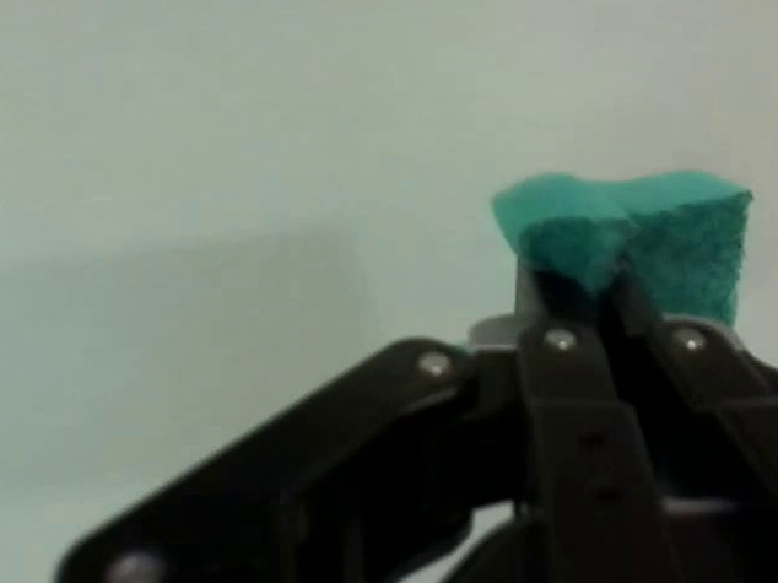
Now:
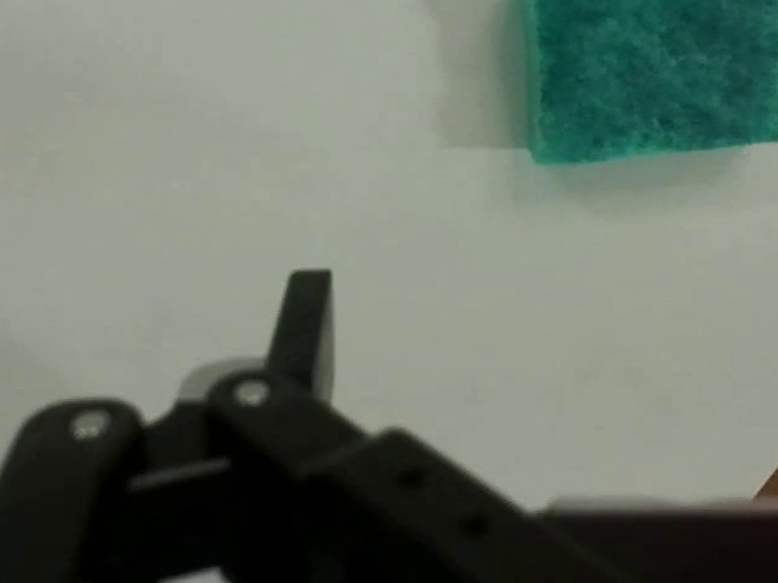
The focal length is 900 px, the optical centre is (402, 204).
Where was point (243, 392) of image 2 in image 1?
on the gripper
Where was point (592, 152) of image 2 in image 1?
out of view
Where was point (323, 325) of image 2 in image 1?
on the gripper
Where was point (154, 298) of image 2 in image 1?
out of view
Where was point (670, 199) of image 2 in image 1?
out of view
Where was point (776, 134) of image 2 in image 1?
out of view
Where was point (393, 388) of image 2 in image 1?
out of view
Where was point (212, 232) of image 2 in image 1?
out of view
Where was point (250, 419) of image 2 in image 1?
on the gripper
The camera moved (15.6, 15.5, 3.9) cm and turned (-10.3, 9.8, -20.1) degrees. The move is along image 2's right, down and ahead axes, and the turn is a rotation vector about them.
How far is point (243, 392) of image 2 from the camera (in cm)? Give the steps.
In image 1: it moves with the camera, so can't triangulate
Depth ~ 11.4 cm
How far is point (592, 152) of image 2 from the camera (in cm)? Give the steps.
In image 1: out of view, so can't triangulate
Depth ~ 28.3 cm
